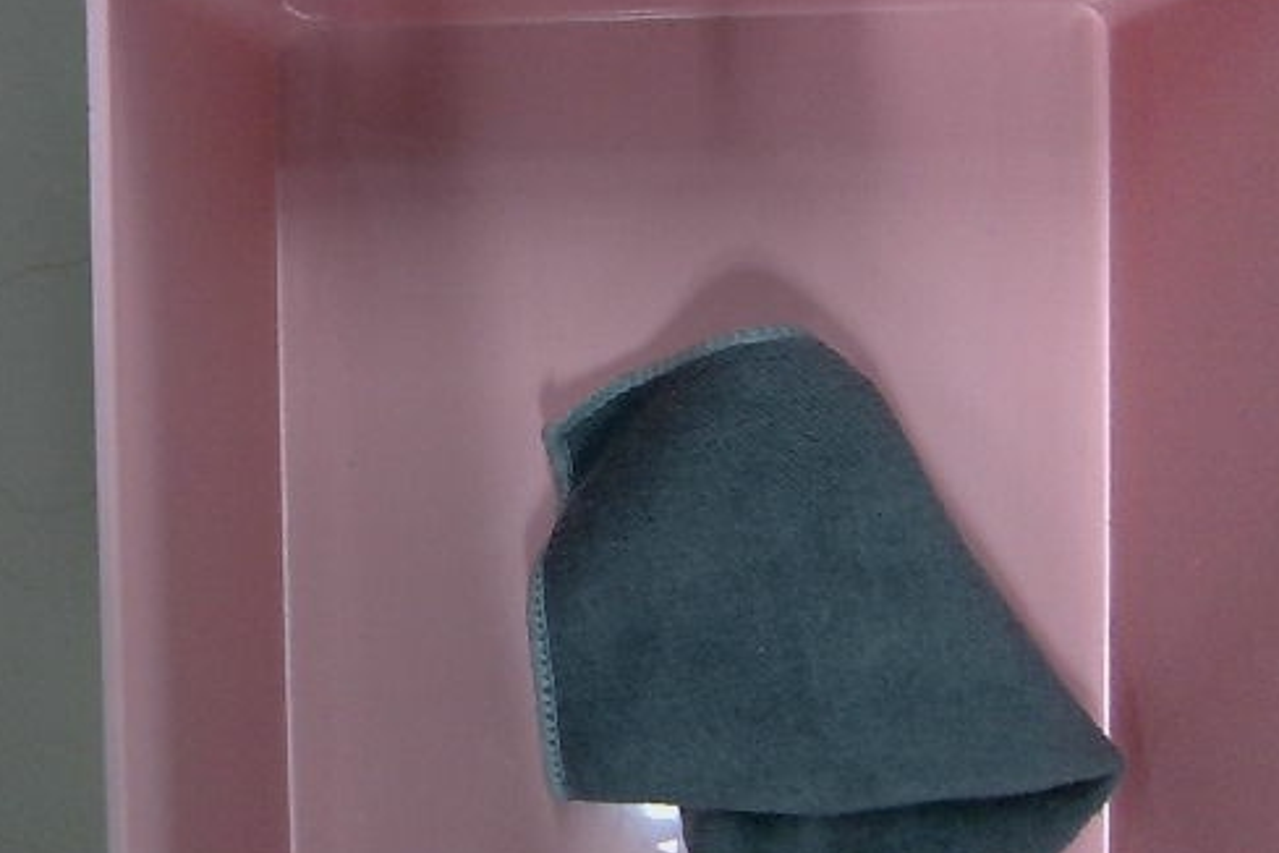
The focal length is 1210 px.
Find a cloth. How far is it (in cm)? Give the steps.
Position in the image: (778, 652)
Opposite edges: (576, 799), (962, 542)
Size in pixels = √((962 − 576)² + (799 − 542)²) = 464 px
Real size ≈ 11.7 cm
Distance from the camera = focal length × real size ÷ size in pixels = 1210 × 11.7 ÷ 464 = 30.5 cm
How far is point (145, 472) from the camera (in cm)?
25.3
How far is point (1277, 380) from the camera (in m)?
0.255
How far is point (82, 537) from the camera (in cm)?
34.8
